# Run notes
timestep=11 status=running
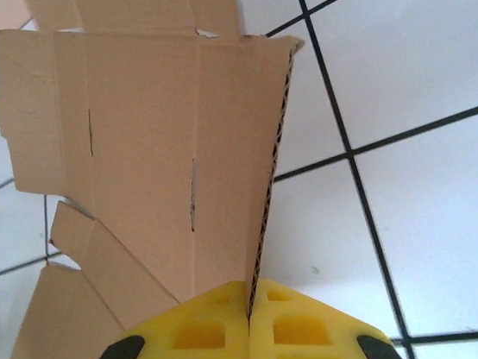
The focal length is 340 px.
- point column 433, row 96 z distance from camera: 6.9 in.
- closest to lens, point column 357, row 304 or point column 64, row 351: Point column 357, row 304.
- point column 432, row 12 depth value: 7.2 in.
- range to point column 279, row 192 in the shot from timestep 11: 8.4 in.
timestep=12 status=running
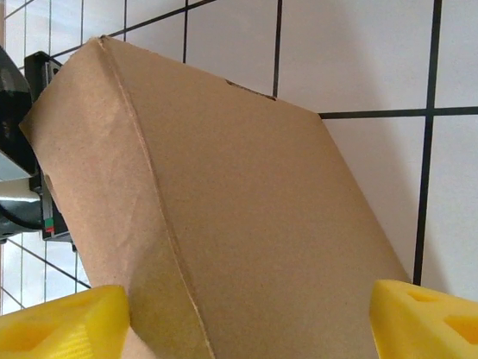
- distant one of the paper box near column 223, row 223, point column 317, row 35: Point column 317, row 35.
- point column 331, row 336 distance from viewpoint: 4.2 in.
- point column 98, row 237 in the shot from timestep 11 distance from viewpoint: 10.7 in.
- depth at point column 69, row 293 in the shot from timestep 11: 11.7 in.
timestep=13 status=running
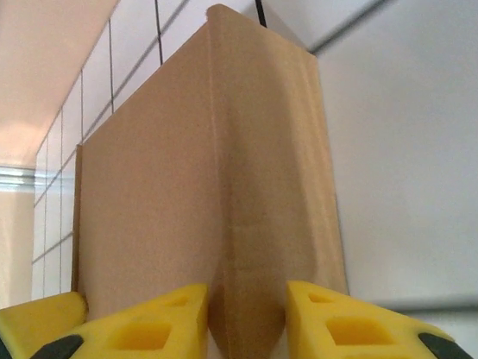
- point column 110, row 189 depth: 6.7 in.
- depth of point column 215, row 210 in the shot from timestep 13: 4.0 in.
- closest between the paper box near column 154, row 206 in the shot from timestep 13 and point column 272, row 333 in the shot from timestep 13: Point column 272, row 333 in the shot from timestep 13.
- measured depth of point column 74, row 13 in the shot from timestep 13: 13.5 in.
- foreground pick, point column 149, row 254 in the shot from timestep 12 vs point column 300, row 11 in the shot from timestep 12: Point column 149, row 254 in the shot from timestep 12.
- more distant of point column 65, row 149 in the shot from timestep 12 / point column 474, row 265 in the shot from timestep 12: Point column 474, row 265 in the shot from timestep 12.
